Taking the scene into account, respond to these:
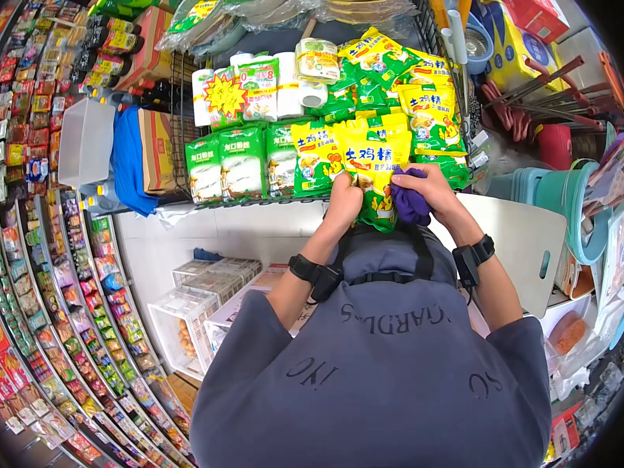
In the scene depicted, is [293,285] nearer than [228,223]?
Yes

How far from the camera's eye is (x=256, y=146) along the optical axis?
0.597 metres

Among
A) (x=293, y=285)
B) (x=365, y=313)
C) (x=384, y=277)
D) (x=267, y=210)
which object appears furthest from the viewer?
(x=267, y=210)

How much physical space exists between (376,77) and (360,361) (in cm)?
56.9

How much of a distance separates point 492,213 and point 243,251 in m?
1.397

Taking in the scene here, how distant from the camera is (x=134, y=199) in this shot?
0.617 metres

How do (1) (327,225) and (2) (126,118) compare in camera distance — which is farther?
(2) (126,118)

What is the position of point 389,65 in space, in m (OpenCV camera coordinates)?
(0.196, -0.400, 0.447)

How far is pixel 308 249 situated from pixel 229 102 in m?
0.486

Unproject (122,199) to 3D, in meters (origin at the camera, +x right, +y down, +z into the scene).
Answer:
(-0.646, -0.121, 0.627)

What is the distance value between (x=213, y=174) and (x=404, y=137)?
52.1 cm

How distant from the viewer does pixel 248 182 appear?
24.44 inches

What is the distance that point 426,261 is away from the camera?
383 mm

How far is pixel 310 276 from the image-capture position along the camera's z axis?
418mm

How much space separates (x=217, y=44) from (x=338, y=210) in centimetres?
69.0

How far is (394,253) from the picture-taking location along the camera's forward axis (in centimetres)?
40.1

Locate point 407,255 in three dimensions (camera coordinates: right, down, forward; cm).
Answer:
(16.7, 3.8, 39.5)

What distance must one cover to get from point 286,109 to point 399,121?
300mm

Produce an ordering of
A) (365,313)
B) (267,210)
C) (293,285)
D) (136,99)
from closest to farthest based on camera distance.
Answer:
(365,313) < (293,285) < (136,99) < (267,210)

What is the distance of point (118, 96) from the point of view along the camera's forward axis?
58.6 centimetres

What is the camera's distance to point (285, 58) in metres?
0.528

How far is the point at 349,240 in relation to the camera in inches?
21.66

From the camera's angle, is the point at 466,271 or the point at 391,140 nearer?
the point at 466,271
